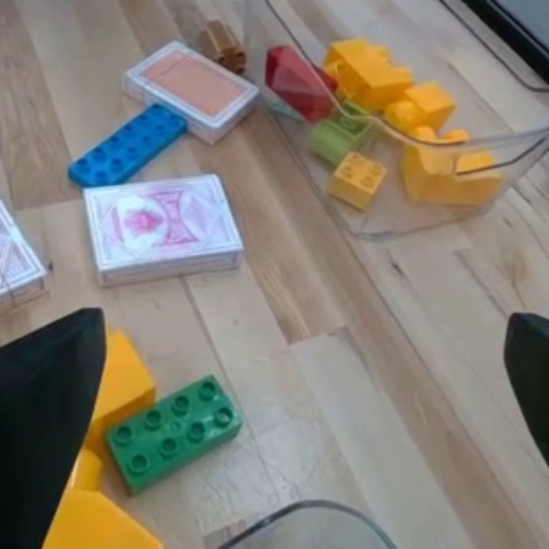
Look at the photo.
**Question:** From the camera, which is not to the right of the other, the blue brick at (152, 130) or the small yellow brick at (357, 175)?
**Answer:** The blue brick.

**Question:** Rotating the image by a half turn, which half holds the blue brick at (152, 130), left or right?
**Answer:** Right.

